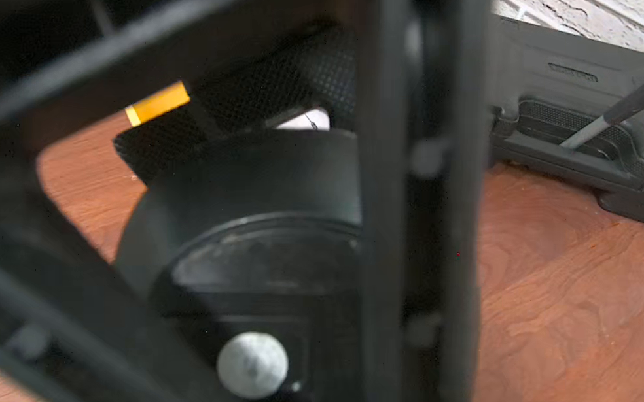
**What is the depth value of point (503, 396)? A rough figure will do. Spell it out.**
Twenty-eight centimetres.

**Please determine how far apart point (503, 396) and point (611, 295) are. A rough figure will do. Spell it out.**
Thirteen centimetres.

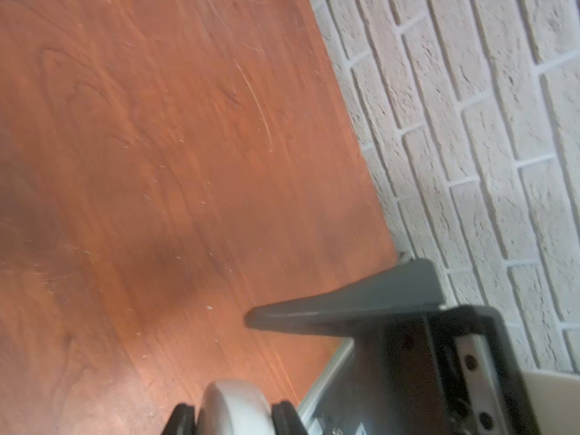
**What is the depth value of point (254, 254)? A rough figure will do. Spell it out.**
Thirty-five centimetres.

**Please determine how far apart point (151, 326) and point (58, 79) are. A rough figure will do. Spell it out.**
Twenty-one centimetres.

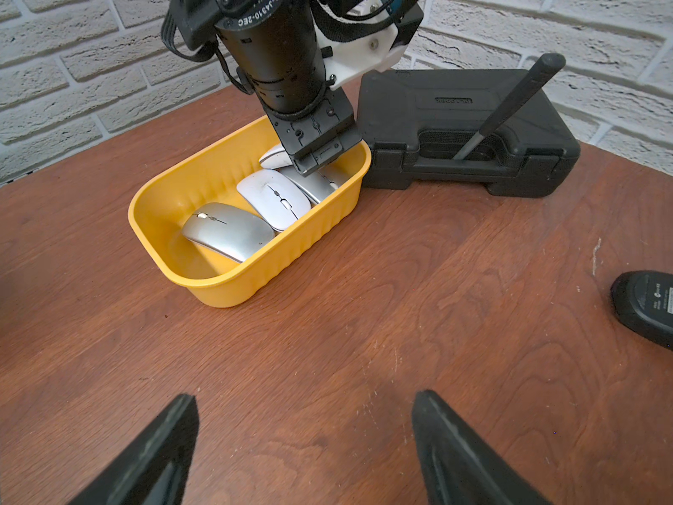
**What is the depth value of point (125, 240)? A rough figure will do. Spell it out.**
Thirty-one centimetres.

**Please determine how far apart point (319, 444) and point (165, 422) are. A rough figure will do. Spell it out.**
Seventeen centimetres.

